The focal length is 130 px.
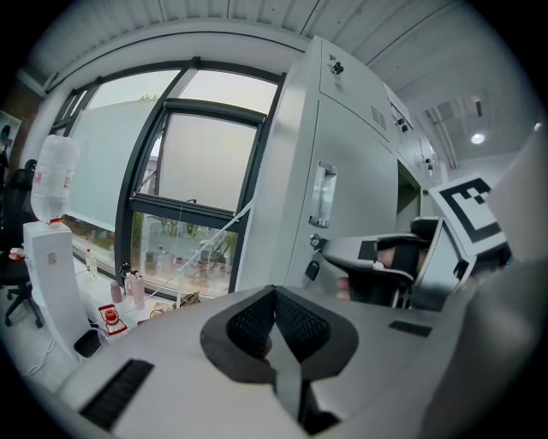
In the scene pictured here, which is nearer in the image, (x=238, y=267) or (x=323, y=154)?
(x=323, y=154)

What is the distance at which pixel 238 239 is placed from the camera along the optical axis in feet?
2.75

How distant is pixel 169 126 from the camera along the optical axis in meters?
0.78

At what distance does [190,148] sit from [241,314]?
1202mm

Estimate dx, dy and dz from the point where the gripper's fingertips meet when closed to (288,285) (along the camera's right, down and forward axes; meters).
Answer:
(0.019, 0.051, 0.086)

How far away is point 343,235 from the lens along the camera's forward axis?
0.725ft

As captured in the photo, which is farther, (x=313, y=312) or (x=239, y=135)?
(x=239, y=135)

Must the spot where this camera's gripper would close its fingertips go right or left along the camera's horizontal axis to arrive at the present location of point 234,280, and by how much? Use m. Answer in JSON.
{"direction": "left", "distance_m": 0.281}

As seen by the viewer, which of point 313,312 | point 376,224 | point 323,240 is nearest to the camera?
point 313,312

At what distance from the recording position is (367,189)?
235 mm

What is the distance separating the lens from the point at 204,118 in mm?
832

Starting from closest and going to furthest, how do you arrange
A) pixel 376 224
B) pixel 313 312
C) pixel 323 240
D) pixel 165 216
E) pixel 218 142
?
pixel 313 312 → pixel 323 240 → pixel 376 224 → pixel 165 216 → pixel 218 142

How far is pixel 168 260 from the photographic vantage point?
3.002ft

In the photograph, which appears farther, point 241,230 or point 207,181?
point 207,181

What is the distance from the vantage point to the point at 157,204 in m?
0.69

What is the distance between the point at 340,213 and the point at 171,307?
1162 mm

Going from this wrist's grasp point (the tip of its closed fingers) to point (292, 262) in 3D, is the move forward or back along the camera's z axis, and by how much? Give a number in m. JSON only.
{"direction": "forward", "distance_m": 0.086}

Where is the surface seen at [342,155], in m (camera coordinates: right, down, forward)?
(0.134, -0.126, 0.215)

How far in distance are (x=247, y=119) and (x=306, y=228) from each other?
3.512ft

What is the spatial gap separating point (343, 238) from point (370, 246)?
0.04m

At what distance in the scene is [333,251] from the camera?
0.14 metres

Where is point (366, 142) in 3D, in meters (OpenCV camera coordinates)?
(0.218, -0.182, 0.235)

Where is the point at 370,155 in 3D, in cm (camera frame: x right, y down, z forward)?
(22.6, -15.1, 23.8)

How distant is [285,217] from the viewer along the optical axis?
191 mm

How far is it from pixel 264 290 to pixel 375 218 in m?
0.28

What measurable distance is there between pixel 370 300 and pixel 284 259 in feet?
0.41

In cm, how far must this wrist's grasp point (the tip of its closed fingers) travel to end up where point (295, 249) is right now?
9.2
